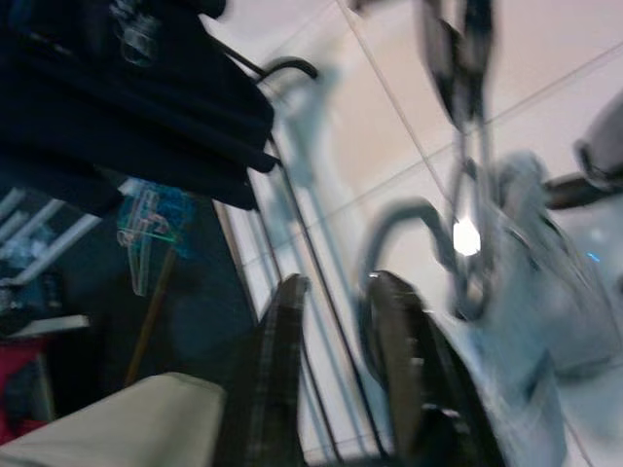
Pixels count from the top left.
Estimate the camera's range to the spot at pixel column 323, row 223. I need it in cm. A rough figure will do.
Its depth is about 106 cm.

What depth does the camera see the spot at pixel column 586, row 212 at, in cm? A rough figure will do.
Depth: 79 cm.

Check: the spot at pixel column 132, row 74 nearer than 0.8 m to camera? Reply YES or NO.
YES

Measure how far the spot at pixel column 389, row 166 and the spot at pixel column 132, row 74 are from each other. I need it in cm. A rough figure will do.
Estimated: 61 cm.

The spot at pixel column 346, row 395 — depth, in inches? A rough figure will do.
Somewhere near 38 in.

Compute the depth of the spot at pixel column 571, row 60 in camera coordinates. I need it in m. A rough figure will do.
The camera is 0.82 m from the spot at pixel column 571, row 60.

